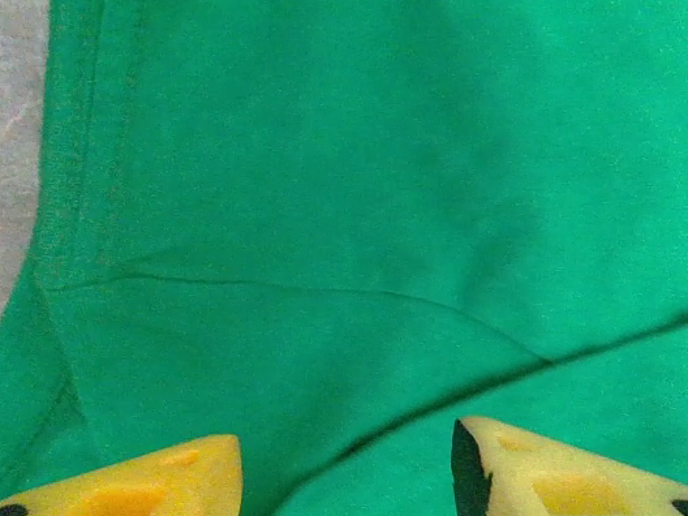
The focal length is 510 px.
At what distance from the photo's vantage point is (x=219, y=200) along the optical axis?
0.116 metres

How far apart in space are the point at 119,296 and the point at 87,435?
3.6cm

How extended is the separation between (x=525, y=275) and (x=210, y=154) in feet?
0.283

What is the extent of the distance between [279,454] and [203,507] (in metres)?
0.065

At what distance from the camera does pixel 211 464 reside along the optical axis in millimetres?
77

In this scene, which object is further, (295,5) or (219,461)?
(295,5)

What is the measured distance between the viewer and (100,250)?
0.112m

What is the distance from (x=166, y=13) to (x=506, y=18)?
76 mm

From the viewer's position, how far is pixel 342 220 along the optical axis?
4.84 inches

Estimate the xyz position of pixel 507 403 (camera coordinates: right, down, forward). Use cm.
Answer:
(4.7, 4.2, 14.8)

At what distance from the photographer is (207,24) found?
0.348ft

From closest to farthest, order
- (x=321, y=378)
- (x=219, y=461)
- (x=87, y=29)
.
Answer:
(x=219, y=461) < (x=87, y=29) < (x=321, y=378)

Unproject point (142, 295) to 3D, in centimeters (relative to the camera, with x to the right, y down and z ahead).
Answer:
(-4.6, 0.8, 11.6)

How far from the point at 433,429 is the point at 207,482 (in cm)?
8.4

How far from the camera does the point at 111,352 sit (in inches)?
4.62

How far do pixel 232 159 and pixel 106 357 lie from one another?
0.178ft

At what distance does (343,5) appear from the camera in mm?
111

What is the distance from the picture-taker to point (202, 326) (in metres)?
0.121

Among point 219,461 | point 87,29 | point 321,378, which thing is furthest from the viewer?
point 321,378

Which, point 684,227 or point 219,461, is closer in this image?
point 219,461

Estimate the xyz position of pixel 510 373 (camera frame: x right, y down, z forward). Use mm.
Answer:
(47, 33, 145)

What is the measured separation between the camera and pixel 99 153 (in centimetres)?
10.8

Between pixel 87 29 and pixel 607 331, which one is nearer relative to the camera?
pixel 87 29
